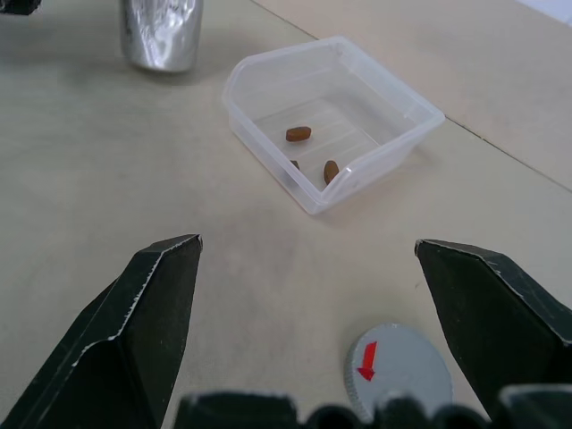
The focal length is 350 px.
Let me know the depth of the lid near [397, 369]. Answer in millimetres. 165 mm or so.
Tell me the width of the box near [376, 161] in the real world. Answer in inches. I'd say 4.4 in.
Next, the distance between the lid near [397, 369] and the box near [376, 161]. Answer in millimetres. 109 mm or so.
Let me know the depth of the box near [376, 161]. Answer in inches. Approximately 7.9 in.
